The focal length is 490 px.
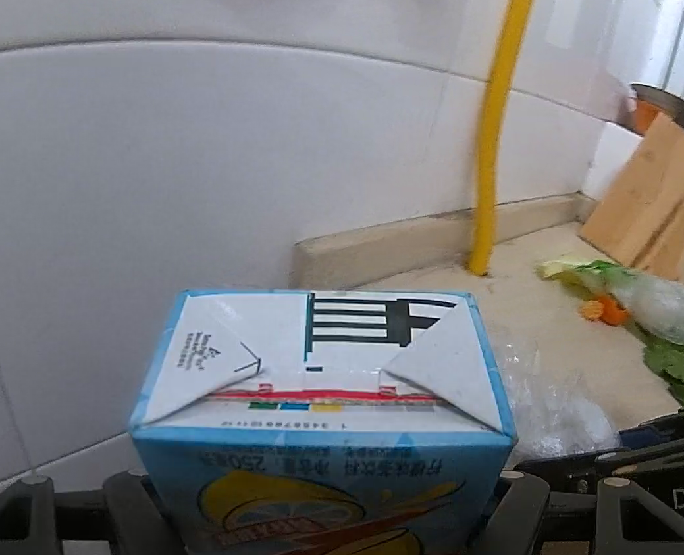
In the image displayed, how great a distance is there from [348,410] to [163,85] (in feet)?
0.655

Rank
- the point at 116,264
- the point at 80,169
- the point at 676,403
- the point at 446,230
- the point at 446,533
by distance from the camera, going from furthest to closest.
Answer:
the point at 446,230 → the point at 676,403 → the point at 116,264 → the point at 80,169 → the point at 446,533

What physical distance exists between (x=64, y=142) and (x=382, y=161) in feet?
0.728

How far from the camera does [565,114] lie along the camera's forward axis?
1.770ft

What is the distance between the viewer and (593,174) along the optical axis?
68.9 centimetres

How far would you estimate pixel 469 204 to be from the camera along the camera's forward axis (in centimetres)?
46.6

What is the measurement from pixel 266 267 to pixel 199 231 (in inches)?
2.49

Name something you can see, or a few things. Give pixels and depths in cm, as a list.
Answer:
- blue lemon tea carton [321,404]: 7.8 cm
- wooden knife block [650,200]: 53.5 cm
- white tiled wall [123,140]: 21.5 cm

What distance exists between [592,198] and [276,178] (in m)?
0.593

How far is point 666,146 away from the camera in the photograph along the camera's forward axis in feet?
1.648

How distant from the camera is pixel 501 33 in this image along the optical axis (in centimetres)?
37.0

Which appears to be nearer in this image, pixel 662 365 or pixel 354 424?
pixel 354 424

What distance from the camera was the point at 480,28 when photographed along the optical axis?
0.349 m

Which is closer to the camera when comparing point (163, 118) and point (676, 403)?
point (163, 118)

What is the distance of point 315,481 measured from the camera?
0.076 metres

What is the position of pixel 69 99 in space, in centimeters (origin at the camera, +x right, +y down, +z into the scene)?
(-12.0, -8.3, 18.6)

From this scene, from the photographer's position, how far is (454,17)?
1.062ft

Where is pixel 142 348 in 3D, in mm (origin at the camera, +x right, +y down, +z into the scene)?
(-122, 42, 281)
